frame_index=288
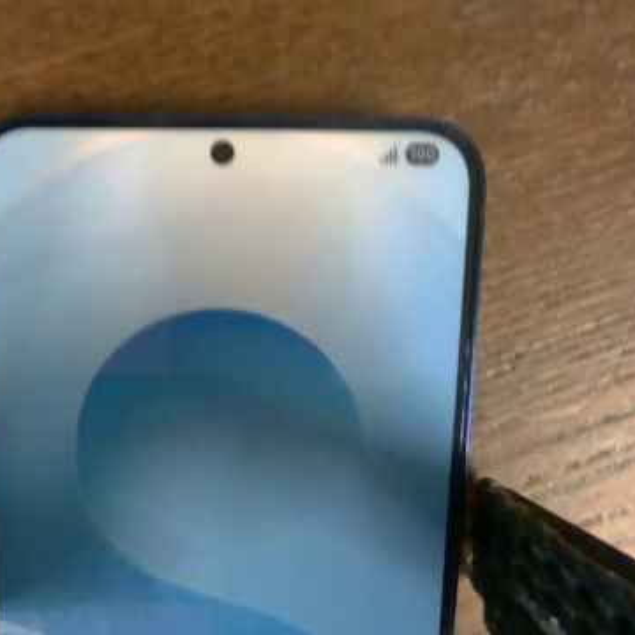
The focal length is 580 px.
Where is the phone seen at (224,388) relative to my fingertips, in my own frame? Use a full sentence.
The gripper-frame move from the fingertips to the phone seen at (224,388) is 0.000 meters to the left, 0.027 meters up and 0.001 meters back.
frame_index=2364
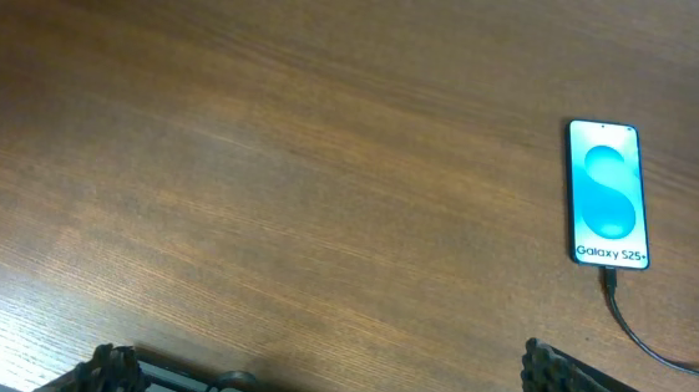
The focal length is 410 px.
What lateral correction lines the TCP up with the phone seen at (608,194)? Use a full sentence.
For the fingers to line up with the phone seen at (608,194), the hand should shift 0.280 meters to the right.
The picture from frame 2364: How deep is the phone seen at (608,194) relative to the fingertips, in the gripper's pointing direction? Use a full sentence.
Depth-wise, along the approach, the phone seen at (608,194) lies in front of the fingers by 0.314 meters.
